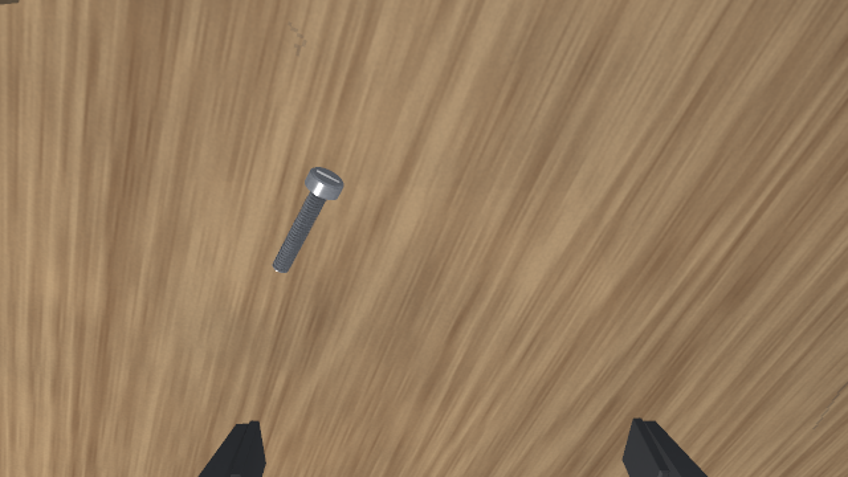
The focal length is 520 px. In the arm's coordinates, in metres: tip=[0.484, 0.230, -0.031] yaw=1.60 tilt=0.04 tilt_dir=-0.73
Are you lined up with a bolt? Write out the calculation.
Bolt: at (304, 220)
Going straight down, the gripper lands at: (445, 402)
Error right in the picture ≈ -0.032 m
Error up in the picture ≈ 0.058 m
Picture right, in the arm's axes = (cos(yaw), sin(yaw)) = (cos(1.60), sin(1.60)) = (-0.029, 1.000)
Picture up, in the arm's axes = (-sin(yaw), cos(yaw)) = (-1.000, -0.029)
Move = error right × picture right + error up × picture up = -0.032 × (-0.029, 1.000) + 0.058 × (-1.000, -0.029) = (-0.057, -0.034) m
Goal = tip + move = (0.484, 0.230) + (-0.057, -0.034) = (0.427, 0.196) m
Distance to move = √((-0.057)² + (-0.034)²) = 0.066 m
Lined up (within 0.02 m)? 0.066 ≥ 0.02, so no
